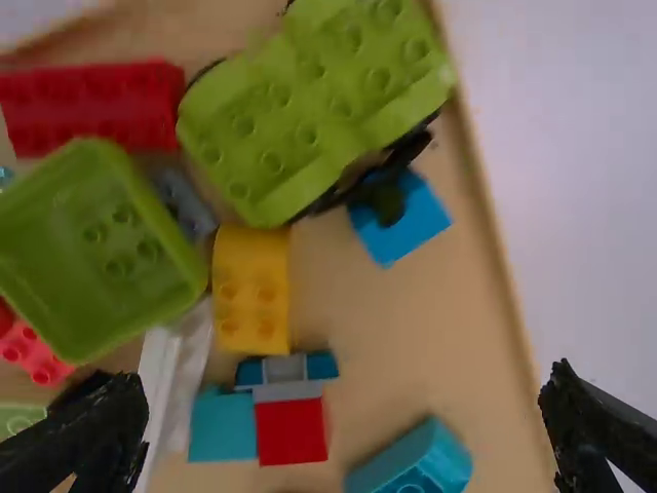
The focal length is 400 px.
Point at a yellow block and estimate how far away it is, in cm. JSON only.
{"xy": [249, 257], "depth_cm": 16.7}
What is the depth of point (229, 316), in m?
0.172
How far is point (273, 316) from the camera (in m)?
0.172
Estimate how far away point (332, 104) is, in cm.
14.4
